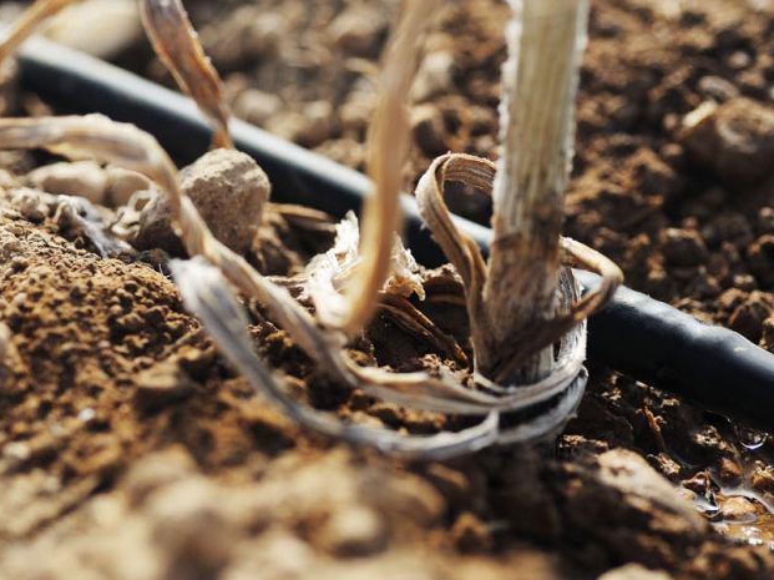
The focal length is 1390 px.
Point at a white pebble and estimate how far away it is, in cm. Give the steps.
Pixel: (99, 24)
Endpoints: (40, 31), (140, 19)
Size in pixels = √((140 - 40)² + (31 - 19)²) = 101 px
Real size ≈ 3.1 cm
Depth = focal length · real size / size in pixels = 1390 · 3.1 / 101 = 42.7 cm
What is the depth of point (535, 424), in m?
0.265
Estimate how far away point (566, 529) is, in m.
0.257
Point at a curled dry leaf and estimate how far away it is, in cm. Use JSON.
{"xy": [401, 74], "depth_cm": 23.3}
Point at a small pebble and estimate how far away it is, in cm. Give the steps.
Pixel: (213, 200)
Endpoints: (132, 243), (267, 177)
Size in pixels = √((267 - 132)² + (243 - 177)²) = 150 px
Real size ≈ 3.3 cm
Depth = focal length · real size / size in pixels = 1390 · 3.3 / 150 = 30.6 cm
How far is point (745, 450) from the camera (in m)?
0.309
